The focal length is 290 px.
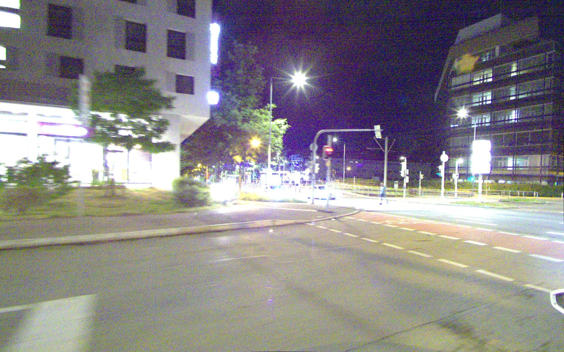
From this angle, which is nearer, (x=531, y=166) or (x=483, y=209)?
(x=483, y=209)

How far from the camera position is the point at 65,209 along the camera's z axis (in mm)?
8745

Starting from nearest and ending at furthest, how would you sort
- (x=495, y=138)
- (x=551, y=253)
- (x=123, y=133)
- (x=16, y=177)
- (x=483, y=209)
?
(x=551, y=253)
(x=16, y=177)
(x=123, y=133)
(x=483, y=209)
(x=495, y=138)

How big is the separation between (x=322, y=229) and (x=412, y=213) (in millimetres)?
6557

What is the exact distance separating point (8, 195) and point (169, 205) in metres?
4.26

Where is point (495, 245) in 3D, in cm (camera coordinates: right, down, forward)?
(490, 151, 672)

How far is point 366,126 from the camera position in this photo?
22.8 meters

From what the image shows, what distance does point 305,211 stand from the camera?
39.9 feet

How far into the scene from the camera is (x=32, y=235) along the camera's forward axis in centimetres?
586

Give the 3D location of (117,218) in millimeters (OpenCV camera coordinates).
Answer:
(-4452, 1050, 7739)

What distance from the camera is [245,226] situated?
27.4 feet

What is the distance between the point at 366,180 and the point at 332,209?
205 feet

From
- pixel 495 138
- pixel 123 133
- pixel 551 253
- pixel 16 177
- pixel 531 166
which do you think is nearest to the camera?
pixel 551 253

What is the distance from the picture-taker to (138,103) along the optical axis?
1276cm

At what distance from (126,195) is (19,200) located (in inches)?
208

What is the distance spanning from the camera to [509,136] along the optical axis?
4888 centimetres

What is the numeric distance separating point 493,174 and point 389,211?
160 feet

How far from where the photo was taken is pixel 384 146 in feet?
121

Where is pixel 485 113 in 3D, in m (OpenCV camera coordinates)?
(37.35, -11.57, 53.71)

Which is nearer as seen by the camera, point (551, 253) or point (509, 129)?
point (551, 253)

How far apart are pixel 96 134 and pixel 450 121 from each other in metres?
62.4

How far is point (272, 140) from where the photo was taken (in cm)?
3181

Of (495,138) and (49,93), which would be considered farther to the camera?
(495,138)
